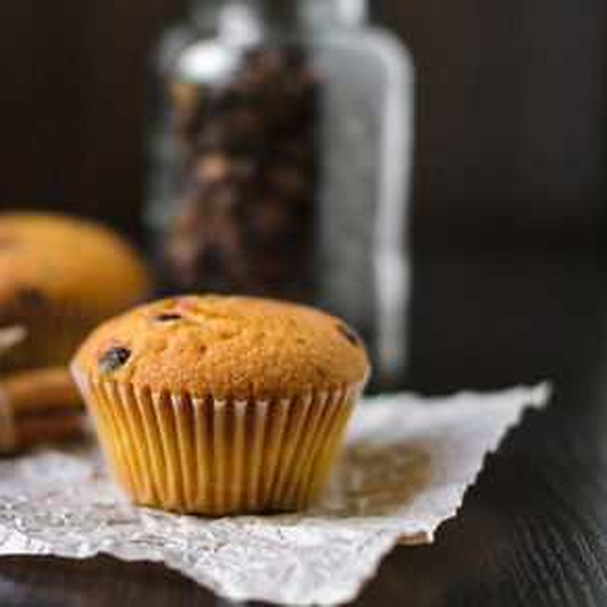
Input: What gripper opening do I need for the muffin seen at (221, 400)? Round it. Write numbers in words.
Output: Seven centimetres
Input: I need the length of the golden brown muffin top seen at (225, 348). Round it. Write numbers in words.
Output: Seven centimetres
Input: Depth reading at the muffin seen at (221, 400)? Round it. Write numbers in words.
Output: Forty centimetres
